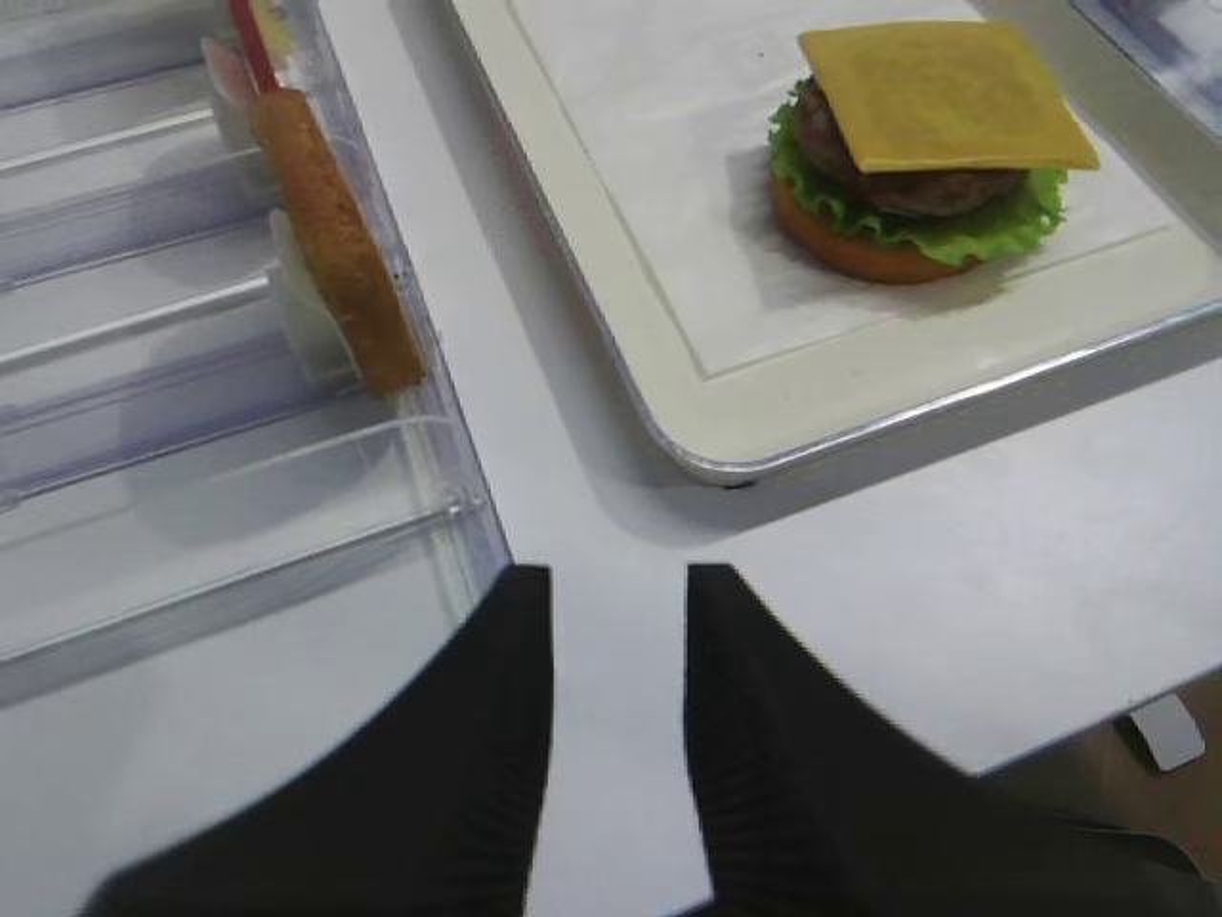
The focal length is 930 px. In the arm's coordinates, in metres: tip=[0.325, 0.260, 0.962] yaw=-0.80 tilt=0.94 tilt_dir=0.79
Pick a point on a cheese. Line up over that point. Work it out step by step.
Cheese: at (946, 92)
Where the gripper would land: (636, 830)
Offset right in the picture ≈ 0.120 m
Offset up in the picture ≈ 0.239 m
Picture right, in the arm's axes = (cos(yaw), sin(yaw)) = (cos(-0.80), sin(-0.80)) = (0.697, -0.717)
Picture up, in the arm's axes = (-sin(yaw), cos(yaw)) = (0.717, 0.697)
Move = offset right × picture right + offset up × picture up = 0.120 × (0.697, -0.717) + 0.239 × (0.717, 0.697) = (0.255, 0.081) m
Goal = tip + move = (0.325, 0.260) + (0.255, 0.081) = (0.580, 0.341) m
Length of the move = √(0.255² + 0.081²) = 0.268 m
Already lined up (within 0.02 m)? 0.268 ≥ 0.02, so no
